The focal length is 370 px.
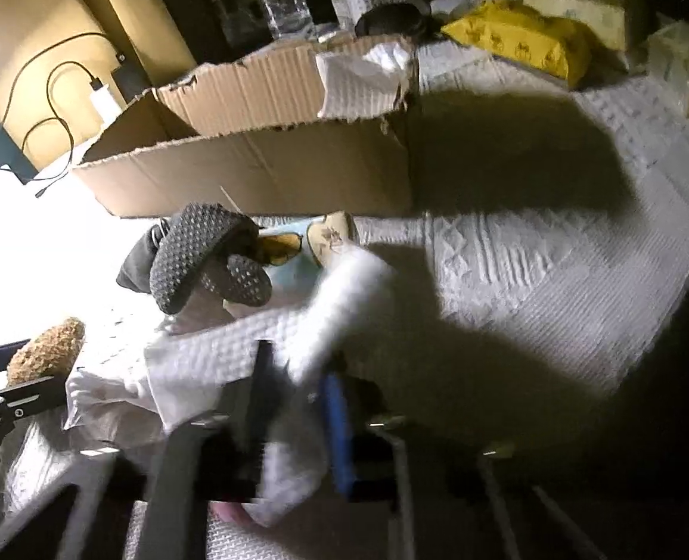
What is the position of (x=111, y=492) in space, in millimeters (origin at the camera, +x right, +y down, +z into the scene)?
(-44, 44, 53)

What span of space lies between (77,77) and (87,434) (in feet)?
1.566

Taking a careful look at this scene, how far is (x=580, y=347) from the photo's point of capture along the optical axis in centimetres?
13.5

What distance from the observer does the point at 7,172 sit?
1.063 ft

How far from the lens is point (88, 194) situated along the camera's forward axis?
33.0cm

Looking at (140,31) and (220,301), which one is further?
(140,31)

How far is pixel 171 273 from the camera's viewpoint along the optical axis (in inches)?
5.59

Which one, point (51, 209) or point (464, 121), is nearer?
point (464, 121)

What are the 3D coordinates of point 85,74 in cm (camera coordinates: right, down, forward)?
(-35.2, -28.4, 35.4)

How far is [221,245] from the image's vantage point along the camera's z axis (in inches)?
5.81

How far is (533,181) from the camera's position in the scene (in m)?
0.199

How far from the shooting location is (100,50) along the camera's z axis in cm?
34.1

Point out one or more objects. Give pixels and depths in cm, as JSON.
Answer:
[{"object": "white cloth", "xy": [348, 304], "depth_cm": 12.4}]

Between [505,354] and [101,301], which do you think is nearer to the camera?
[505,354]

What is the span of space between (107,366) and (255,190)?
0.428 ft

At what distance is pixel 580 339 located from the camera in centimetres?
13.7

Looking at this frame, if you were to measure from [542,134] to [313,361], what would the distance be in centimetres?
22.9
